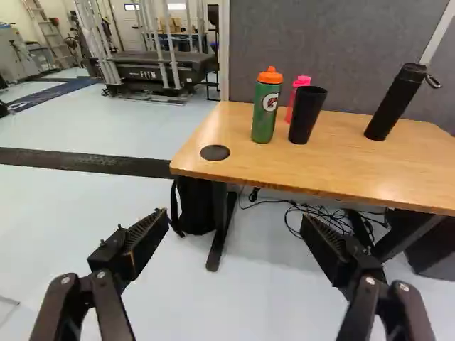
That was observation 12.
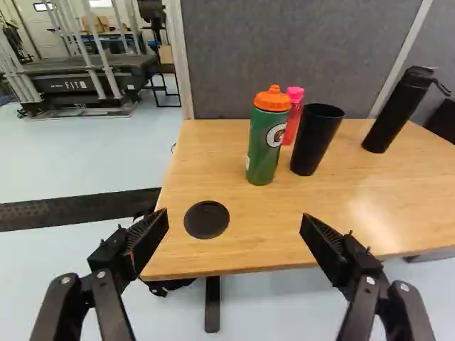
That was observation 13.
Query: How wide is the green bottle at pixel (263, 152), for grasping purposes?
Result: 6.6 centimeters
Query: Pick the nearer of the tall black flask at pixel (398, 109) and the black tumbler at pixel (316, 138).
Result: the black tumbler
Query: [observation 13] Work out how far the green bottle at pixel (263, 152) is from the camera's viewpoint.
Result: 36.1 centimeters
